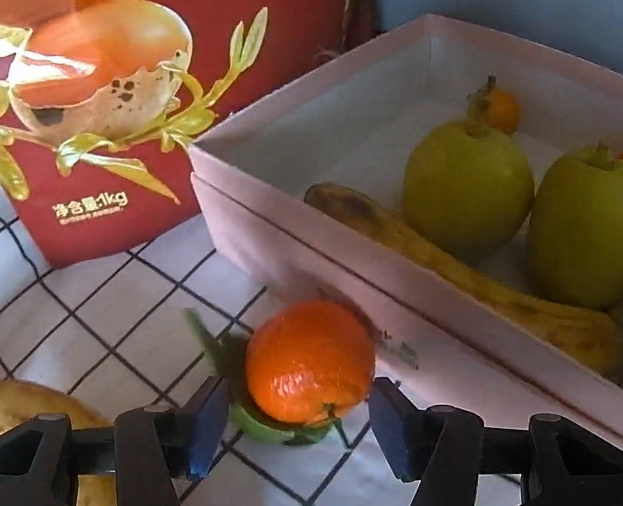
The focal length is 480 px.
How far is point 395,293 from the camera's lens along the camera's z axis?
0.148 m

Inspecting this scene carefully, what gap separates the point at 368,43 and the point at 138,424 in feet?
0.754

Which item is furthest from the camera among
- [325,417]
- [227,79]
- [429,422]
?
[227,79]

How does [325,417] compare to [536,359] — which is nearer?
[536,359]

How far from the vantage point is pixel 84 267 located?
9.73 inches

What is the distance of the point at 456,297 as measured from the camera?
0.424 feet

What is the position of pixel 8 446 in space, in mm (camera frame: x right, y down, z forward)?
(-58, 37, 73)

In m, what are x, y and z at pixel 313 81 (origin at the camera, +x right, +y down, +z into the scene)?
(0.002, -0.086, 0.229)

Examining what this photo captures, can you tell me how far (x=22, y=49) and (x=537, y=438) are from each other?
0.221 metres

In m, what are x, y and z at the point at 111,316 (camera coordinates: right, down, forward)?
(-0.099, 0.031, 0.222)

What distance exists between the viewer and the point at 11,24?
0.154 metres

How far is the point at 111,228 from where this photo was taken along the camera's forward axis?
24.0 cm

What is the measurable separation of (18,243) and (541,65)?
319 millimetres

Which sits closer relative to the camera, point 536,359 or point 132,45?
point 536,359

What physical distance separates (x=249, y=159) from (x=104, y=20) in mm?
93

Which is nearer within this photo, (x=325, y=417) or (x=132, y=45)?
(x=325, y=417)

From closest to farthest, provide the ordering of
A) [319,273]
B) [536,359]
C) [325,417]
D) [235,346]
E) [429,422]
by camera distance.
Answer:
[429,422] → [536,359] → [325,417] → [319,273] → [235,346]

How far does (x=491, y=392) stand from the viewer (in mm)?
139

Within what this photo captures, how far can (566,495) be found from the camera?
0.061 metres

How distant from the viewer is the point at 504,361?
12.8cm

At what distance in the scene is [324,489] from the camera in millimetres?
157

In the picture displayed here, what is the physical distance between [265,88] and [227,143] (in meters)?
0.046

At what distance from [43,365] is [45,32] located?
0.156 m
